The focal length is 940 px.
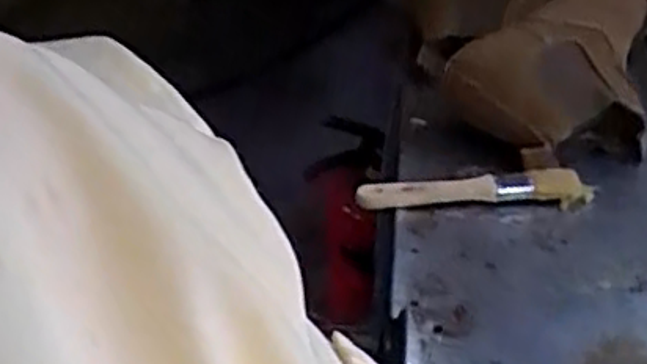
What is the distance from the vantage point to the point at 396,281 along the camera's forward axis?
0.640 m

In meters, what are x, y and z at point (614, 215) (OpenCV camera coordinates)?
(0.219, 0.025, 0.715)

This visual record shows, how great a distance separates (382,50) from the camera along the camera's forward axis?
1108mm

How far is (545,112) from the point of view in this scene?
32.34 inches

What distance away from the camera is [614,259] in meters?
0.672

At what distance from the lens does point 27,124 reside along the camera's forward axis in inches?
7.94

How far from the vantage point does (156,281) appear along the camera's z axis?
0.197 m

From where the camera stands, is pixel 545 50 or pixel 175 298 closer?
pixel 175 298

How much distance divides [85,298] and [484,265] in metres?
0.513

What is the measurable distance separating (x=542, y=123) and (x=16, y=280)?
0.691 meters

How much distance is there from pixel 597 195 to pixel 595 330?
0.181m

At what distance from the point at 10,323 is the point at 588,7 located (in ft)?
2.330

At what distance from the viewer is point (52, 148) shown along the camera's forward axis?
0.203 meters

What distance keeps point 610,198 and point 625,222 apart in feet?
0.103

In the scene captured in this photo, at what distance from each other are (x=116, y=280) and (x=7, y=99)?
0.154 feet

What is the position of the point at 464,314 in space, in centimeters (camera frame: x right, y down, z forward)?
(9.1, 8.6, 61.2)

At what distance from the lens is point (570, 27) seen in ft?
2.739

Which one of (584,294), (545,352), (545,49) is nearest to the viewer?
(545,352)

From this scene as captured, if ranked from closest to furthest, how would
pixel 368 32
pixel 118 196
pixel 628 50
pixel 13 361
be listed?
1. pixel 13 361
2. pixel 118 196
3. pixel 628 50
4. pixel 368 32

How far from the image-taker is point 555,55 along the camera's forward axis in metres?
0.808

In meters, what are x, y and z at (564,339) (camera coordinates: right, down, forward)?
(0.146, 0.095, 0.575)

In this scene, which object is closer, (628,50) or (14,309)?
(14,309)

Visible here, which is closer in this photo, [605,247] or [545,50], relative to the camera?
[605,247]
